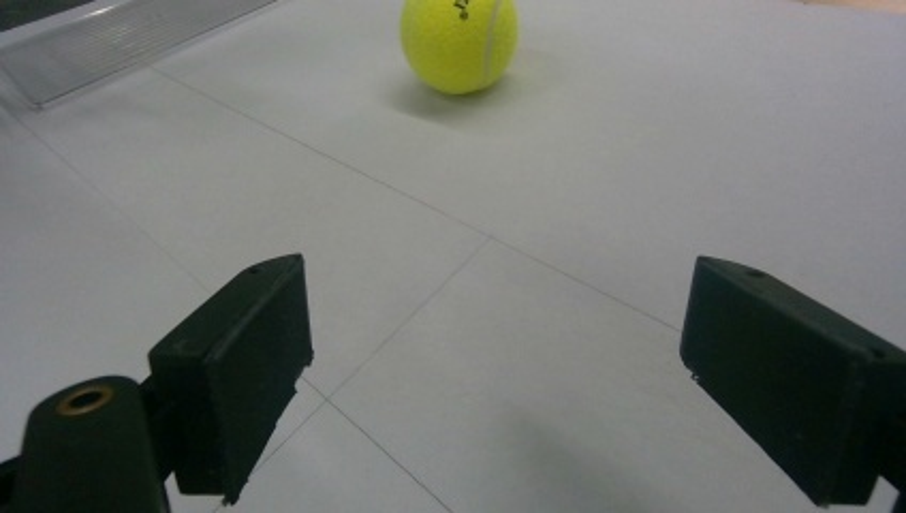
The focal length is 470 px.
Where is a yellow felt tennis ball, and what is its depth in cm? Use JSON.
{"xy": [458, 33], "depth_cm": 23.7}
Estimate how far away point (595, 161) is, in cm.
22.9
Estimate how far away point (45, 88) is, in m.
0.348
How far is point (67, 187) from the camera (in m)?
0.260
